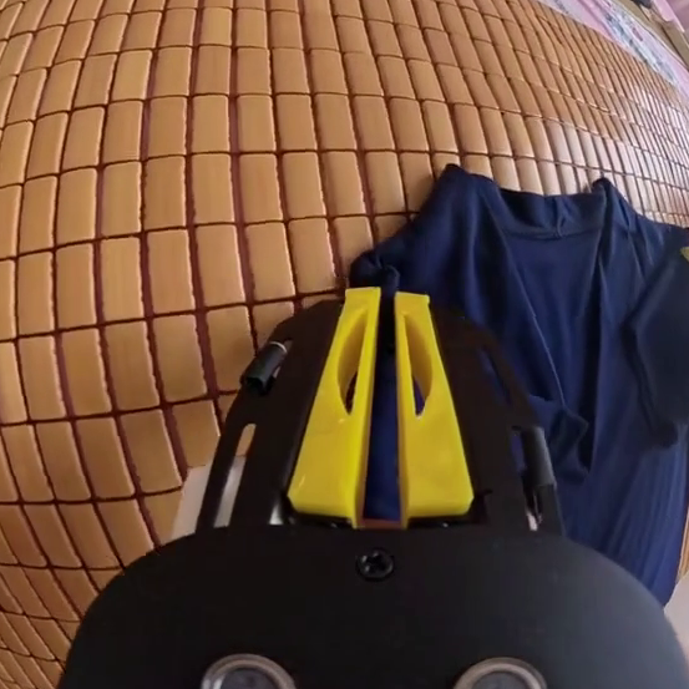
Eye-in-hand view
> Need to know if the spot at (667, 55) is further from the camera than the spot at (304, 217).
Yes.
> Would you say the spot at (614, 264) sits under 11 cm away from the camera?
No.
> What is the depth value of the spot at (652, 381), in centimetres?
Approx. 27.3 cm.
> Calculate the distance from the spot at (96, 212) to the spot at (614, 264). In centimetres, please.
Approx. 39.5 cm.
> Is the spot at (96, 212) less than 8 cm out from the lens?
No.
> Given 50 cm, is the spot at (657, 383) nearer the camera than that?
Yes.
